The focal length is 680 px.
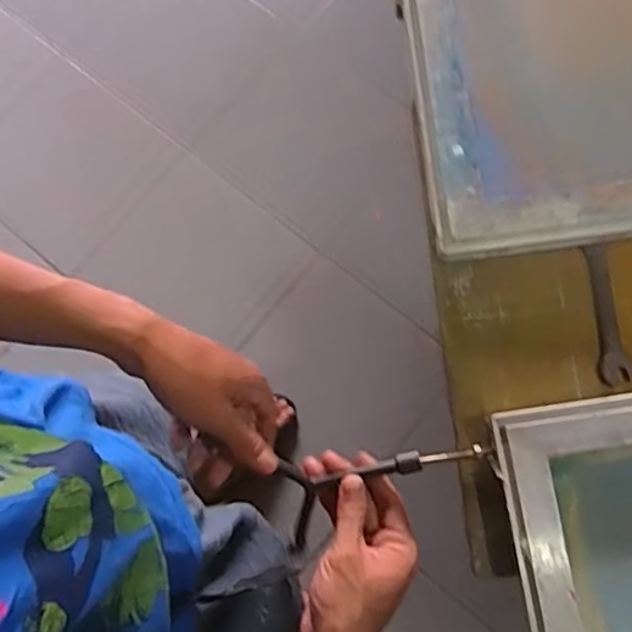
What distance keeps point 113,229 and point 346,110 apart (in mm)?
621

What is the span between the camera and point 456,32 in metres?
0.575

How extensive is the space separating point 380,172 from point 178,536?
1.180 metres

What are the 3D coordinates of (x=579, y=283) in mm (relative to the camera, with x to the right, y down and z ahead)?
(211, -26, 542)

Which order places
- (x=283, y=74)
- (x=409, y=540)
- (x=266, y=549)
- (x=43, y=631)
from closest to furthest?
(x=43, y=631) → (x=409, y=540) → (x=266, y=549) → (x=283, y=74)

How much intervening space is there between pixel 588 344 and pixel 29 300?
0.404 m

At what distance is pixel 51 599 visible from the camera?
291 mm

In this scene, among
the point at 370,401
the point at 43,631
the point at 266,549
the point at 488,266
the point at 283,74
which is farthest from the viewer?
the point at 283,74

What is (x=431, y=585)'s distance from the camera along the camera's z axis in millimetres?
1416

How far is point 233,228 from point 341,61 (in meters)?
0.469

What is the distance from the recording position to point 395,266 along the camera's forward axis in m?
1.523

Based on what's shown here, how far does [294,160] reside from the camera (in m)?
1.635

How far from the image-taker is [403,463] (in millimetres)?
511

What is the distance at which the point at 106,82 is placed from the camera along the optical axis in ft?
5.932

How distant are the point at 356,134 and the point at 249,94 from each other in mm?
299

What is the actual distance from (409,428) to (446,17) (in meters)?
1.025

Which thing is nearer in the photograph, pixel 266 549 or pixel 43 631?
pixel 43 631

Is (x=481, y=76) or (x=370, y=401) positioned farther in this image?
(x=370, y=401)

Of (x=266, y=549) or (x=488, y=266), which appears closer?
(x=488, y=266)

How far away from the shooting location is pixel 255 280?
5.248ft

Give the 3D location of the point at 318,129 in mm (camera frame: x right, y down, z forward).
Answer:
(7, -438, 1635)

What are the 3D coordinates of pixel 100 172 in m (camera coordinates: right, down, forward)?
(-0.519, -0.345, 1.690)

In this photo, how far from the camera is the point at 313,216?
1596 millimetres
